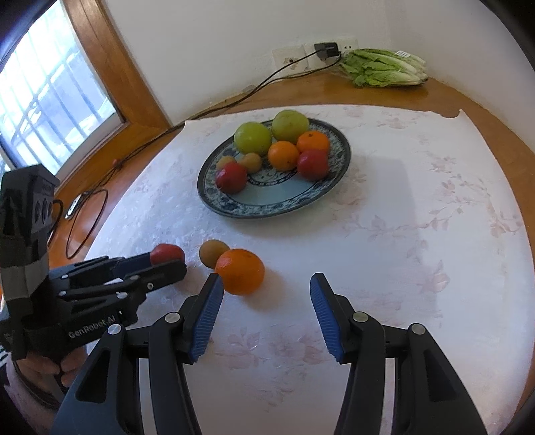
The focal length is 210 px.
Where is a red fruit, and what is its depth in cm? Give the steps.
Position in the image: (231, 180)
Edge pixels: (220, 190), (244, 167)
Size in the image = √((244 − 220)² + (190 − 167)²) = 33 px
Physical size ≈ 3.4 cm
Depth = focal length × physical size / size in the image = 210 × 3.4 / 33 = 21.6 cm
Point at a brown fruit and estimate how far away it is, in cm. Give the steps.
Position in the image: (210, 251)
Edge pixels: (202, 263), (220, 241)
Size in the image = √((220 − 202)² + (263 − 241)²) = 28 px
Physical size ≈ 2.4 cm
Depth = focal length × physical size / size in the image = 210 × 2.4 / 28 = 18.0 cm
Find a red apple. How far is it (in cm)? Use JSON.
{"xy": [164, 253], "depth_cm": 16.3}
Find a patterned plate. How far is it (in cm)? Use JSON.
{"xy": [272, 192], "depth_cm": 20.4}
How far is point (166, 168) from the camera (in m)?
0.326
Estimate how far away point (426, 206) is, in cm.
14.3
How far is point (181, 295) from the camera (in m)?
0.173
